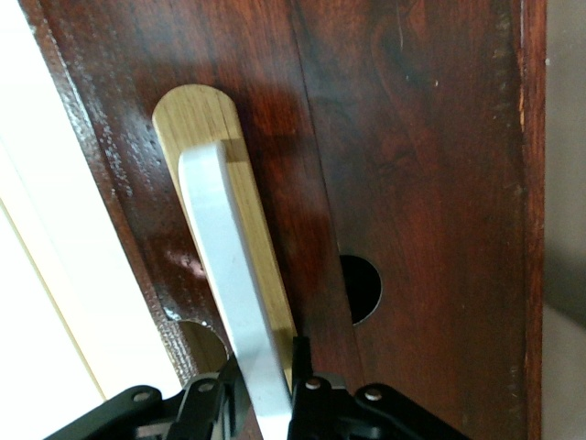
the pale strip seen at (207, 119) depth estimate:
13.3 cm.
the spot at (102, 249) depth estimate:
16.8 cm.
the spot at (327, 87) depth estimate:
15.4 cm.
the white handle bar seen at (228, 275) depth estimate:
11.9 cm.
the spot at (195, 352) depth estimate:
18.7 cm.
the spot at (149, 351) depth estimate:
18.7 cm.
